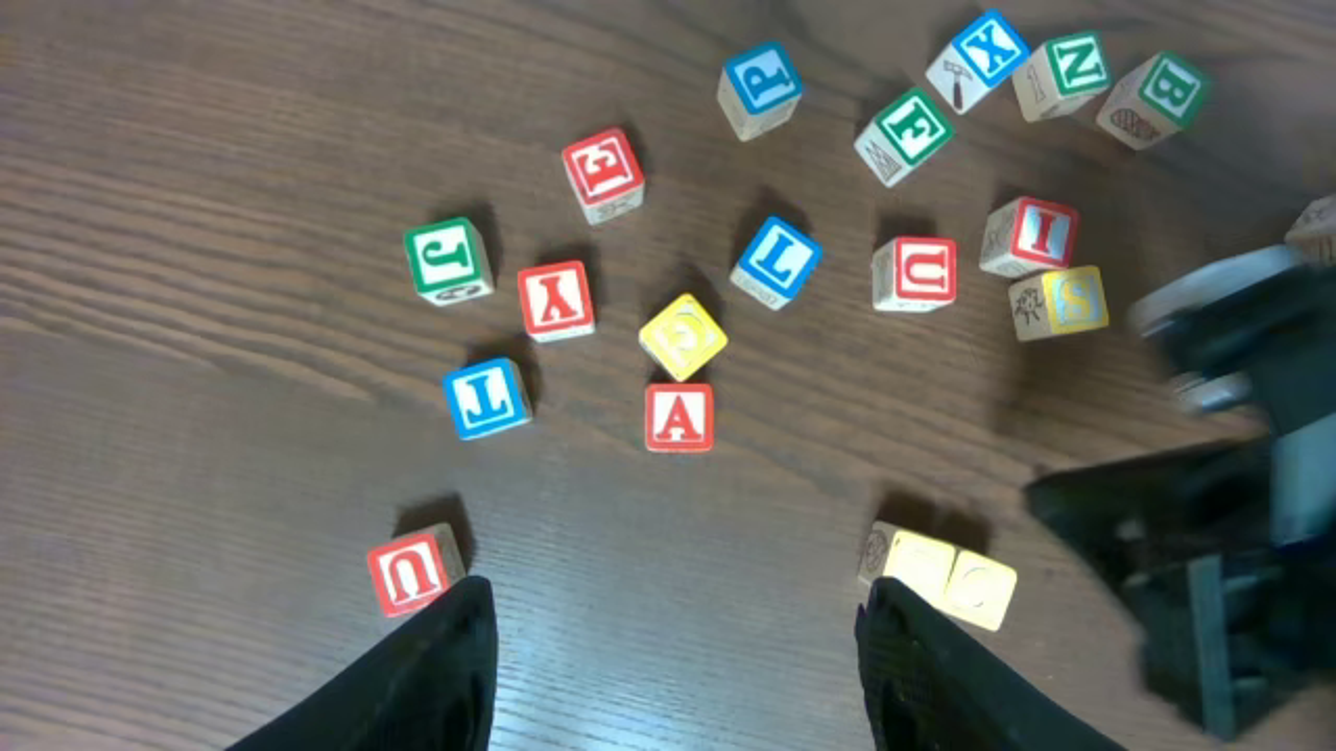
**Question:** would the yellow block at column 683, row 336 be more than 10 millimeters across
**Answer:** yes

